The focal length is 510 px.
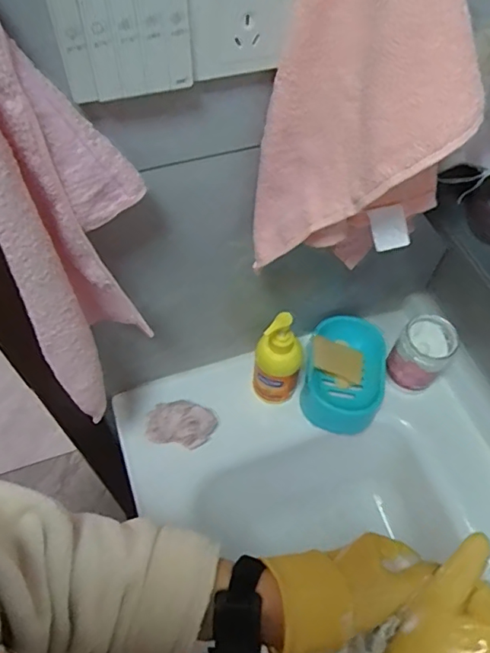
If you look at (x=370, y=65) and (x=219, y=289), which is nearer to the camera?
(x=370, y=65)

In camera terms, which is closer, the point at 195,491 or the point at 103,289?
the point at 103,289

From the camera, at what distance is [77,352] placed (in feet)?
1.514

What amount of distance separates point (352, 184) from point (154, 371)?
426mm

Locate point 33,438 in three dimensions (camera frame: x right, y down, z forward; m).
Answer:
(-0.606, 0.321, 1.461)

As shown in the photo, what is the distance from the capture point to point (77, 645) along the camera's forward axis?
0.359 meters

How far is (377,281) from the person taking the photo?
74.3cm

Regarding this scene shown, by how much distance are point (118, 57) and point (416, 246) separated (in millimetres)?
494

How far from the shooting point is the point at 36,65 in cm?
32.0

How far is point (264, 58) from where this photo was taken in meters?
0.376

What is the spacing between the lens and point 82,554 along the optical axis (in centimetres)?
37.5

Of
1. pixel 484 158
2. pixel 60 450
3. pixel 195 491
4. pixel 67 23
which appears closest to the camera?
pixel 67 23

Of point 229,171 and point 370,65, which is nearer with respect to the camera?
point 370,65

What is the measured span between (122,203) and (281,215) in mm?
151

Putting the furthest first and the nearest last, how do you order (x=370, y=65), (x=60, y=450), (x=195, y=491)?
(x=60, y=450)
(x=195, y=491)
(x=370, y=65)

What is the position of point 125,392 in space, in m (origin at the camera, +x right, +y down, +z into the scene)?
(-0.169, 0.094, 0.727)

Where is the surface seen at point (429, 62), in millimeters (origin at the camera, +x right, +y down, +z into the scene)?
(115, -164, 319)

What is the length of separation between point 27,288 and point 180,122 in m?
0.176

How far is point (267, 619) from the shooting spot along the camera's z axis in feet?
1.224

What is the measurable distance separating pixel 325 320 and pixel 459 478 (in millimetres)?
295

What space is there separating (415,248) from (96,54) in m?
0.509

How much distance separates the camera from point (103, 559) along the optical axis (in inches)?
14.78

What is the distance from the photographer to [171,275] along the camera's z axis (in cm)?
56.0
